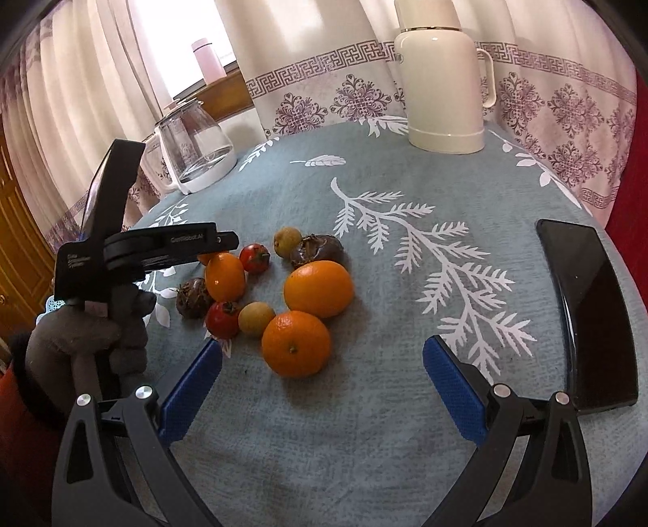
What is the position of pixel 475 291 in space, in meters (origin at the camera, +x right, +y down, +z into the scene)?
(0.102, 0.016, 0.143)

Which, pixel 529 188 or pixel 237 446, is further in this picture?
pixel 529 188

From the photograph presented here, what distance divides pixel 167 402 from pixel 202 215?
0.34 meters

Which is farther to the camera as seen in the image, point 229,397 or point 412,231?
point 412,231

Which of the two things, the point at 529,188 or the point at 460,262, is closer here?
the point at 460,262

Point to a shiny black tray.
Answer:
[587, 307]

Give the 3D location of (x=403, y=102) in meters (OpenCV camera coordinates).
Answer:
(0.184, -0.372, 0.452)

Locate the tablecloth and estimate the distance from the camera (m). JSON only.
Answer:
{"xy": [364, 425], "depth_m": 0.109}

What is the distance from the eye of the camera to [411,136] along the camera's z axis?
1.062 ft

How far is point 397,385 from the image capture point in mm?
120

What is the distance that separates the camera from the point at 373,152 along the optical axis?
0.33 metres

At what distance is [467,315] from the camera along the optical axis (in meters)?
0.13

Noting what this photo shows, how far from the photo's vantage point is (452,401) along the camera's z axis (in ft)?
0.25

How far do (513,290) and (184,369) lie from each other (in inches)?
7.52

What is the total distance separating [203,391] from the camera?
0.09 m

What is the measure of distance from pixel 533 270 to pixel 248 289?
0.23 meters

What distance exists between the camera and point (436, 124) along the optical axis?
26.9cm

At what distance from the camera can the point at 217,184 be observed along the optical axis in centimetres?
42.5

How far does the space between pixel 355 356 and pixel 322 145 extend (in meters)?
0.37
